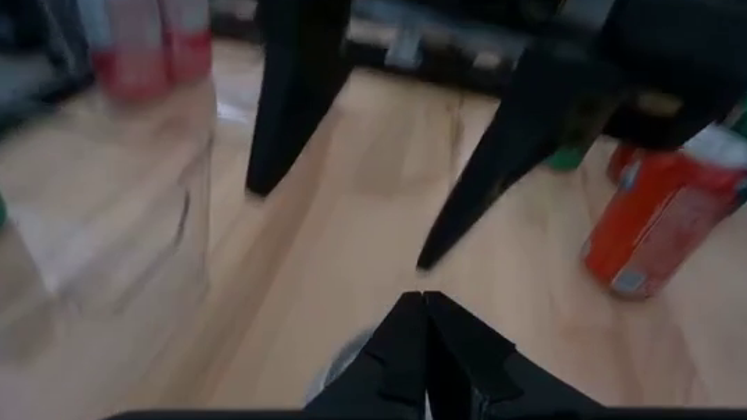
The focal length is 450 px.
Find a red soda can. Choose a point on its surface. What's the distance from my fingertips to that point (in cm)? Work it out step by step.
Where the fingertips would meet: pixel (417, 315), depth ≈ 11.0 cm
Red soda can: pixel (673, 199), depth ≈ 28.7 cm
Forward = object depth - fingertip depth = 28.7 - 11.0 = 17.7 cm
Right of the fingertips ≈ 18.1 cm
Down from the fingertips ≈ -4.3 cm
Distance = √(forward² + right² + down²) = √(17.7² + 18.1² + (-4.3)²) = 25.7 cm
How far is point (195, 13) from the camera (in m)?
0.455
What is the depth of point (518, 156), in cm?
14.6
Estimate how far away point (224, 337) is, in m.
0.274
